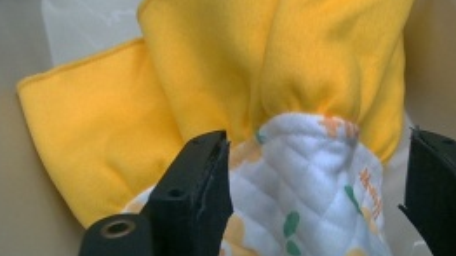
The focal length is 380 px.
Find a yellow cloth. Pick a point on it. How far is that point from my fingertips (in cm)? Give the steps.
Where the fingertips would meet: pixel (314, 159), depth ~ 11.2 cm
Yellow cloth: pixel (274, 11), depth ~ 11.3 cm
Ahead = object depth - fingertip depth = 11.3 - 11.2 = 0.1 cm
Right of the fingertips ~ -1.2 cm
Down from the fingertips ~ -4.4 cm
Distance = sqrt(ahead**2 + right**2 + down**2) = sqrt(0.1**2 + (-1.2)**2 + (-4.4)**2) = 4.6 cm
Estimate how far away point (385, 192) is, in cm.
19.1
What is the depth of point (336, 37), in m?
0.110
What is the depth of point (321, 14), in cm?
11.0
